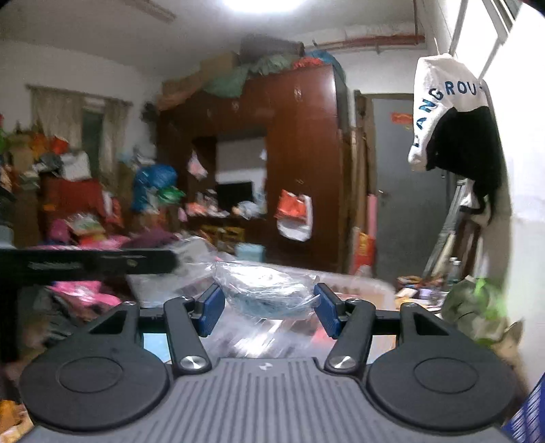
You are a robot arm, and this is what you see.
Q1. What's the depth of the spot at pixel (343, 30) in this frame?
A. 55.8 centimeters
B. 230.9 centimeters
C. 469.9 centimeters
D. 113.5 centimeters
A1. B

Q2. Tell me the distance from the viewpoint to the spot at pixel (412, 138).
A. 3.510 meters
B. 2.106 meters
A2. B

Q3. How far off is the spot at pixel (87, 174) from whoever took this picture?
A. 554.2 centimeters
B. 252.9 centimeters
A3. B

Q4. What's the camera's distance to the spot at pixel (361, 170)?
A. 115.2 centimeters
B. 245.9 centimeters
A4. B

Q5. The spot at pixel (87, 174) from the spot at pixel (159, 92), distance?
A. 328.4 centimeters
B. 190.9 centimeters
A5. B

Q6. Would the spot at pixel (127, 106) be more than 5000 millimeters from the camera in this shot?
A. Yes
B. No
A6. B

